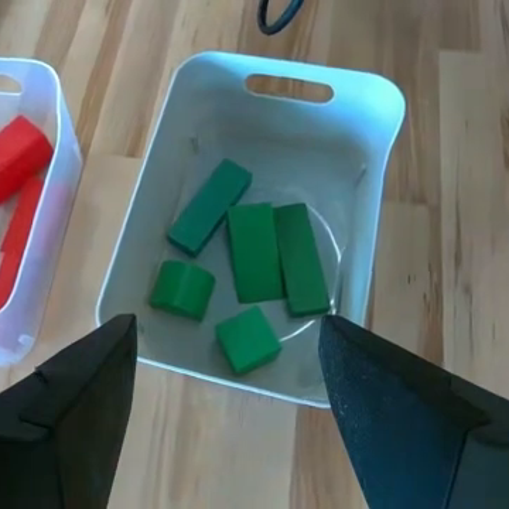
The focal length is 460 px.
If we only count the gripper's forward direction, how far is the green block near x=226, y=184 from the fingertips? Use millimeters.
228 mm.
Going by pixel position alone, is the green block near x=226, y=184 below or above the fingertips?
Above.
